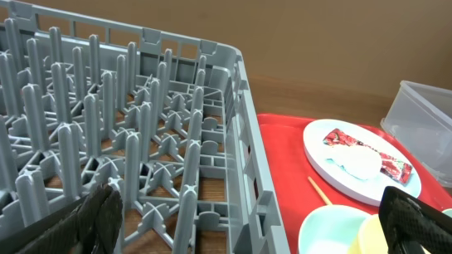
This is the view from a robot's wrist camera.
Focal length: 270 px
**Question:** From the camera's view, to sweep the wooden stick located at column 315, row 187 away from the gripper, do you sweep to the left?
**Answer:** no

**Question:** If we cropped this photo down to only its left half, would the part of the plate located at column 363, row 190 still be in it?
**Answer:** no

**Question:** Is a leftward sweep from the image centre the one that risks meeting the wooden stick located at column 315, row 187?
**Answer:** no

